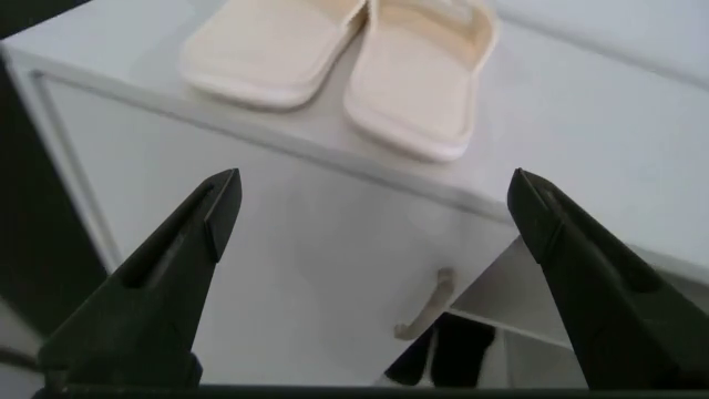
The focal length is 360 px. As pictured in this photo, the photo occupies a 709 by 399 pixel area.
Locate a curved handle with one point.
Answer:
(431, 308)

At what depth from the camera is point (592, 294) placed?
0.276 ft

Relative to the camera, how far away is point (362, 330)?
338mm

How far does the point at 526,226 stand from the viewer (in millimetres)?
115

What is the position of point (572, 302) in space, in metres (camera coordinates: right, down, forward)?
(0.056, 0.027, 0.092)

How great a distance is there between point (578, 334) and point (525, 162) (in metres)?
0.160

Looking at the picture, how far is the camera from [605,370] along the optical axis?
3.11 inches

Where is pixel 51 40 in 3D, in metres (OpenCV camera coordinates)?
(-0.172, -0.090, 0.204)

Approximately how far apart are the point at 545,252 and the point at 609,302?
27 millimetres

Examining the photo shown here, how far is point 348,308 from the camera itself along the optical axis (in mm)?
313

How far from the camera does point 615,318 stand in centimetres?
7.6

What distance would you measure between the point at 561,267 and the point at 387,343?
28.0 centimetres

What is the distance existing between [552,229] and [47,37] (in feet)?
0.894

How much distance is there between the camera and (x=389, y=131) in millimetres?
180

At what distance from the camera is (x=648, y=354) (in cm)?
6.7
